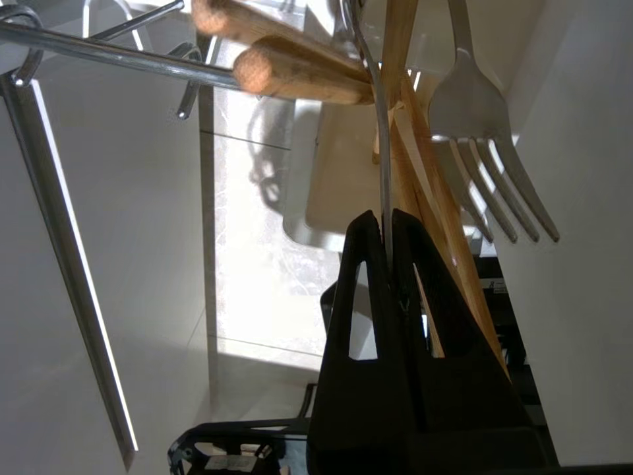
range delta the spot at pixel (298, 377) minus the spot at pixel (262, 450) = 0.95 m.
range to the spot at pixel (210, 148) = 0.97 m.
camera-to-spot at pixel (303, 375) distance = 1.40 m.
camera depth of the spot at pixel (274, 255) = 1.13 m.
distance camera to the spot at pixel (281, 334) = 1.31 m.
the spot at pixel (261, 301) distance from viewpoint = 1.24 m.
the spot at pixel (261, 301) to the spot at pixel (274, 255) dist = 0.18 m.
